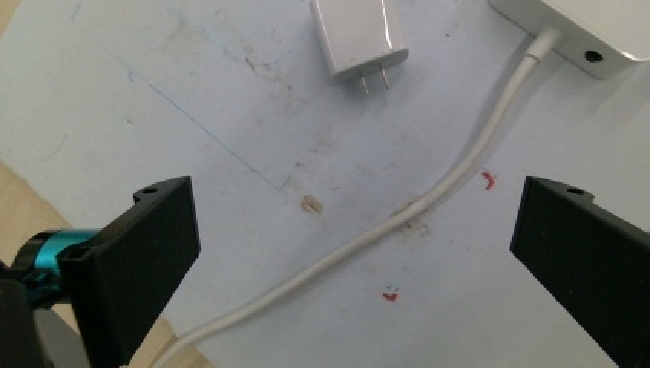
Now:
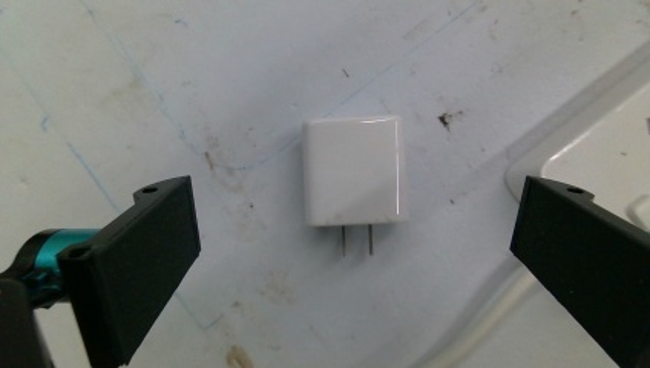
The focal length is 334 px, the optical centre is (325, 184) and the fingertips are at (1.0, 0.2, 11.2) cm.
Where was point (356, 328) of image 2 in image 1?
[394, 157]
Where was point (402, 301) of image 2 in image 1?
[425, 125]
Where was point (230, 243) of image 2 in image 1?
[282, 120]
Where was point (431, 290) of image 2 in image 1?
[447, 110]
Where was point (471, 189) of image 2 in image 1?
[461, 19]
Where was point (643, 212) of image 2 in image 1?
out of view
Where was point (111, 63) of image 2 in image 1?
[161, 16]
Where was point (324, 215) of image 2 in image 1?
[342, 61]
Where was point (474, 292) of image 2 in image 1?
[483, 101]
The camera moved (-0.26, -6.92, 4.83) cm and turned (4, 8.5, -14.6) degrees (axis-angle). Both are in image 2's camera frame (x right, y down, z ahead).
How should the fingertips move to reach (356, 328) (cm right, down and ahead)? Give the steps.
Match in image 1: (394, 157)
Lens distortion: small
Without the rotation = (394, 157) rotated by (-4, -8.5, 14.6) degrees = (345, 192)
Shift in y = 192 - 328 = -136 px
Pixels from centre = 192 - 184 = 8 px
Depth = (focal length * move down - pixels from centre * move ahead) / shift = (334 * (-6.92) - 8 * 4.83) / (-136) = (-2311.28 - 38.64) / (-136) = -2349.92 / (-136) = 17.3 cm
Right of the camera = (x - centre x) * depth / focal length = (356 - 325) * 17.3 / 334 = 1.6 cm
Down from the camera = (y - centre y) * depth / focal length = (328 - 184) * 17.3 / 334 = 7.5 cm
Offset = (right, down, depth) - fingertips = (1.6, 7.5, 17.3) - (1.0, 0.2, 11.2) = (0.6, 7.3, 6.1) cm
Would closing now pinch that exact spot? no
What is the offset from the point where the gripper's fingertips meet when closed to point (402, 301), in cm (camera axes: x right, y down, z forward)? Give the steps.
Match in image 1: (425, 125)
Lens distortion: small
Without the rotation = (425, 125) rotated by (-4, -8.5, 14.6) degrees = (381, 170)
Shift in y = 170 - 301 = -131 px
Pixels from centre = 170 - 184 = -14 px
Depth = (focal length * move down - pixels from centre * move ahead) / shift = (334 * (-6.92) - (-14) * 4.83) / (-131) = (-2311.28 - (-67.62)) / (-131) = -2243.66 / (-131) = 17.1 cm
Right of the camera = (x - centre x) * depth / focal length = (402 - 325) * 17.1 / 334 = 3.9 cm
Down from the camera = (y - centre y) * depth / focal length = (301 - 184) * 17.1 / 334 = 6.0 cm
Offset = (right, down, depth) - fingertips = (3.9, 6.0, 17.1) - (1.0, 0.2, 11.2) = (2.9, 5.8, 5.9) cm
Would closing now pinch that exact spot? no
